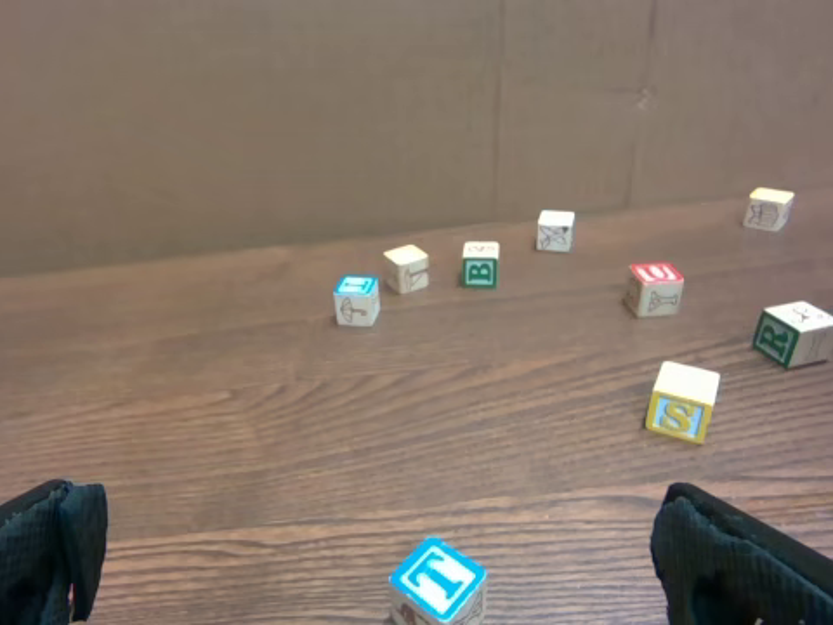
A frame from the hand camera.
By how much, and which way, is the blue-faced cube @ (436, 582) off to the side of the gripper in mm? right by 33
In the left-right direction, how far is the pale cube @ (653, 294) from the fingers in mm? right by 224
How far must I push the gripper forward so the fingertips line up with the blue-faced cube @ (436, 582) in mm? Digits only. 86
Which direction and how far sideways to align the fingertips with the green-marked cube @ (479, 250) in mm? right by 108
How far should the end effector advance along its axis to be level with the pale cube @ (653, 294) in mm? Digits only. 316
